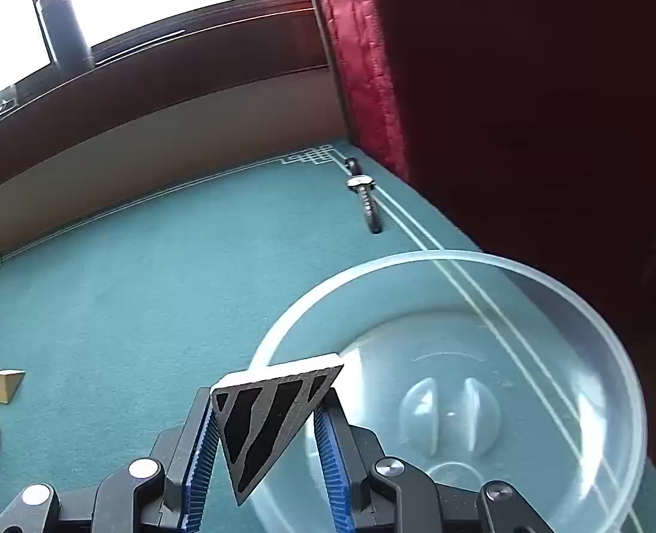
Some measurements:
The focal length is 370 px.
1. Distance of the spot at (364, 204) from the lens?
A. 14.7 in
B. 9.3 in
A. 14.7 in
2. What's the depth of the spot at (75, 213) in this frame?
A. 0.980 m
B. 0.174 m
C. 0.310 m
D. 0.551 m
D. 0.551 m
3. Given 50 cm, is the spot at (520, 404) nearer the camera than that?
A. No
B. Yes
B. Yes
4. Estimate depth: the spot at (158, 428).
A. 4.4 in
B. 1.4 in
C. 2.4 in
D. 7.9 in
D. 7.9 in
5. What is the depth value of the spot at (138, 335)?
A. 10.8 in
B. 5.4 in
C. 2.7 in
A. 10.8 in
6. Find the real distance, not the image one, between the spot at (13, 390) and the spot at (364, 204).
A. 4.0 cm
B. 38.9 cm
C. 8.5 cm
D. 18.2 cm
B. 38.9 cm
